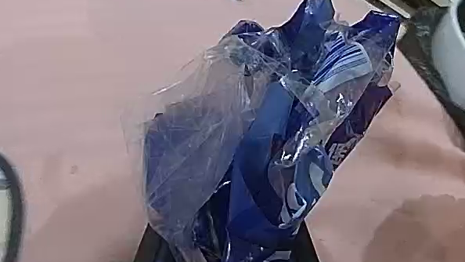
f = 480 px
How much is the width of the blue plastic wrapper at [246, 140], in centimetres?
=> The breadth of the blue plastic wrapper at [246, 140] is about 4.0 cm.
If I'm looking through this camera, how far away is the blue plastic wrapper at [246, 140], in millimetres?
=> Seen from the camera, the blue plastic wrapper at [246, 140] lies at a depth of 94 mm.
